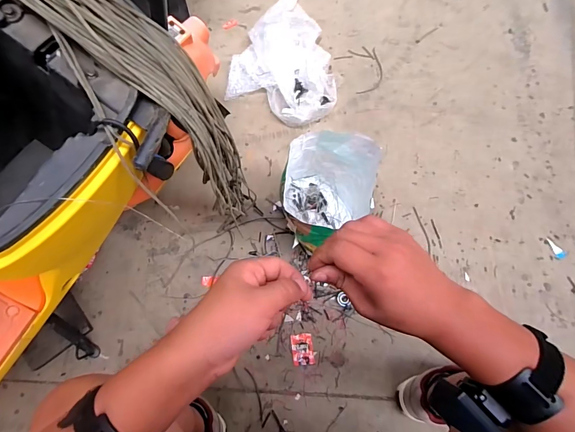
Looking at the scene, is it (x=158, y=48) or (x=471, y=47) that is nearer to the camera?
(x=158, y=48)

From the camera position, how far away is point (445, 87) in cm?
112.0

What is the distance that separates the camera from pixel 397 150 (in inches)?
40.68

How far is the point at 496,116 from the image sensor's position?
3.592ft

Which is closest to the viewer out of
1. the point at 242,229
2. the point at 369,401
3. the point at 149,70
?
the point at 149,70

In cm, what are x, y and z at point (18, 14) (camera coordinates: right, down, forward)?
(-31.3, -23.3, 37.9)

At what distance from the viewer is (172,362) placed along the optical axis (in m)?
0.248

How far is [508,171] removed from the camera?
1.028m

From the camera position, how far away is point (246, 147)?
100.6 cm

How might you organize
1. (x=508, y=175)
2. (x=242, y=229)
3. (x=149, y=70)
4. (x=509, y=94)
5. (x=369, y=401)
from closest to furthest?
(x=149, y=70), (x=369, y=401), (x=242, y=229), (x=508, y=175), (x=509, y=94)

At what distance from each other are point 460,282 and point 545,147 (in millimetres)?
499

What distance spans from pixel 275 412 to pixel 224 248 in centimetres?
41.2

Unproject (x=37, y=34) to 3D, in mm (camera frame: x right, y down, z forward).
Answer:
(-298, -215, 388)

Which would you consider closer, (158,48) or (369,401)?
(158,48)

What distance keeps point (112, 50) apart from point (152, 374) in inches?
13.65

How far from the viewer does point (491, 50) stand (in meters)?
1.205

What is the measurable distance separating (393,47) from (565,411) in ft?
3.745

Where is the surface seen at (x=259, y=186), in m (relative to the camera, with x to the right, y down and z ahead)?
(-0.083, -0.081, 0.975)

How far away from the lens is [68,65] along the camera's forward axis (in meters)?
0.385

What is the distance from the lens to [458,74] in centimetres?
114.9

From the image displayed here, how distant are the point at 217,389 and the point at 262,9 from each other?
1.200 meters

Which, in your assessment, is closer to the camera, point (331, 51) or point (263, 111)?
point (263, 111)

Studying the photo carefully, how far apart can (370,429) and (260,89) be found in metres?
0.963
